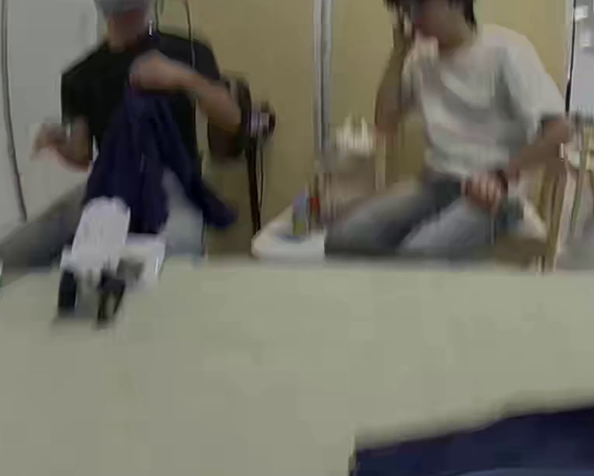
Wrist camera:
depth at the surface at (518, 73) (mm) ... 1040
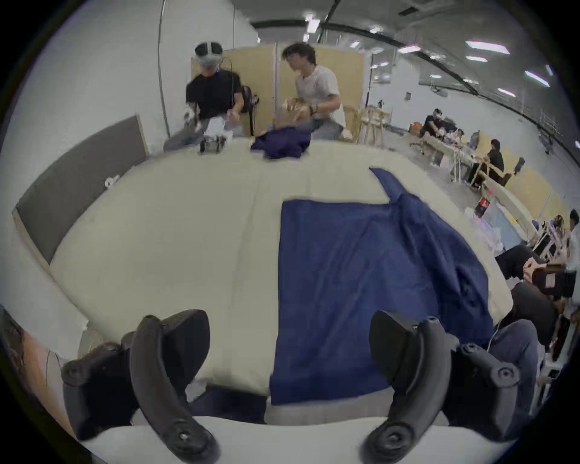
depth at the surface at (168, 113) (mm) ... 1166
